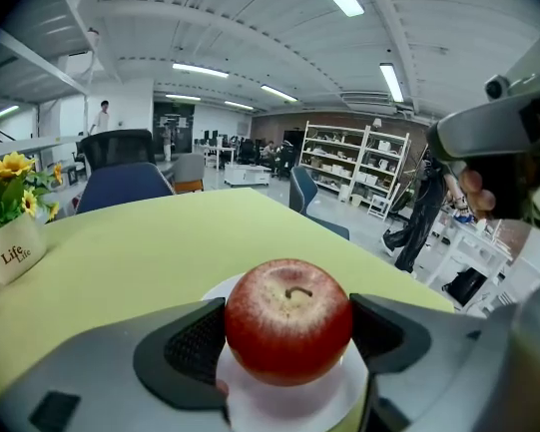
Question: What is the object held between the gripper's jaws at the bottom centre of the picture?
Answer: The object is a red apple.

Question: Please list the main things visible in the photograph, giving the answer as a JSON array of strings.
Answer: ["apple", "plate", "table", "flower pot", "yellow flowers", "chairs", "shelves", "ceiling lights", "people", "gripper"]

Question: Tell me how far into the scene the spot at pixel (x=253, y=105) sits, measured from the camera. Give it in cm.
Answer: 514cm

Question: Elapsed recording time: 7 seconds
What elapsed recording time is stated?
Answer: The stated elapsed recording time is 7 seconds.

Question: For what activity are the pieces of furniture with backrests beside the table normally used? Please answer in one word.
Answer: Sitting

